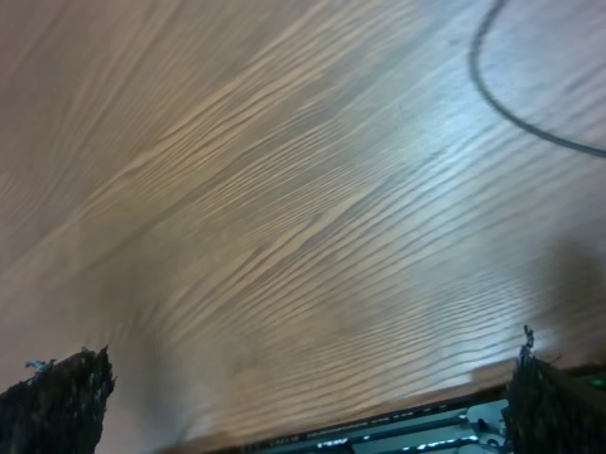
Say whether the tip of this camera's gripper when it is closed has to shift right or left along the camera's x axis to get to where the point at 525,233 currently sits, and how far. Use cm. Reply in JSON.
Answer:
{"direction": "right", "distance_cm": 17.1}

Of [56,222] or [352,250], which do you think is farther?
[56,222]

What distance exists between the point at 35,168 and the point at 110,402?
1.176 ft

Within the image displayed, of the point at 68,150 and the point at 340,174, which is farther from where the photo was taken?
the point at 68,150

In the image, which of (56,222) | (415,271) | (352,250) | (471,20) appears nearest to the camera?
(471,20)

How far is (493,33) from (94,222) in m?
0.508

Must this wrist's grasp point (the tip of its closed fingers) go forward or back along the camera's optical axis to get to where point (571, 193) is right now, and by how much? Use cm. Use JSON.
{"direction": "forward", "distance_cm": 19.8}

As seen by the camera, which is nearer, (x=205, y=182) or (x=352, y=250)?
(x=352, y=250)

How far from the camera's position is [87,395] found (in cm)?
8.6

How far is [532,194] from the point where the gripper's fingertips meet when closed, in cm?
27.8

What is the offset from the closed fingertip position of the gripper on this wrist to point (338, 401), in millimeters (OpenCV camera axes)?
(35, 147, 329)

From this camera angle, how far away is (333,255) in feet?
1.291

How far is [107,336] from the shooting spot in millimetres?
583

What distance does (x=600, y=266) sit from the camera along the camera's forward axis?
293 mm

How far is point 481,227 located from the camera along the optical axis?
0.326 meters

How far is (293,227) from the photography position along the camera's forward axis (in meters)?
0.409

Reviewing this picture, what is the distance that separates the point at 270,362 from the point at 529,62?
0.374 meters

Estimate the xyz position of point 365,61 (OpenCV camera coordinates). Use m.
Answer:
(0.053, -0.141, 0.344)

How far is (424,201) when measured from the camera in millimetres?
344

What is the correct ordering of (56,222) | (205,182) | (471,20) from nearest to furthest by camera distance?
(471,20)
(205,182)
(56,222)

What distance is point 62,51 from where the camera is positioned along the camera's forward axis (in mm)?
515

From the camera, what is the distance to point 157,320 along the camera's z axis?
529mm

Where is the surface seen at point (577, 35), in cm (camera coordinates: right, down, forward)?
(18.9, -13.2, 27.4)

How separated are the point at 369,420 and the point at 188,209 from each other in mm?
296

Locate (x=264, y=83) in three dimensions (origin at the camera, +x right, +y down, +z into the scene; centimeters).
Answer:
(-3.7, -13.8, 39.3)

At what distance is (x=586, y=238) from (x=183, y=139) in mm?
389

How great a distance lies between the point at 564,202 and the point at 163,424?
0.551m
